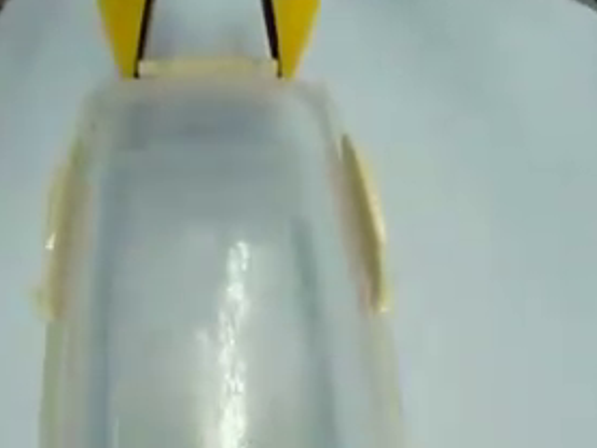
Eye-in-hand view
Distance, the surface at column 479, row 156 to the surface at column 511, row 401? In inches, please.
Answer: About 6.9in apart.
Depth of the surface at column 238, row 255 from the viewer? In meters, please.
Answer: 0.204m or so.
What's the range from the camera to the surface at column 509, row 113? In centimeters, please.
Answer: The camera is 36.5cm from the surface at column 509, row 113.
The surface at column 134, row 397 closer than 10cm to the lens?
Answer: no
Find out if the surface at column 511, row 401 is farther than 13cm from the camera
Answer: yes
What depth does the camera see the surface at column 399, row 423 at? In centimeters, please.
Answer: The depth is 19.9cm.
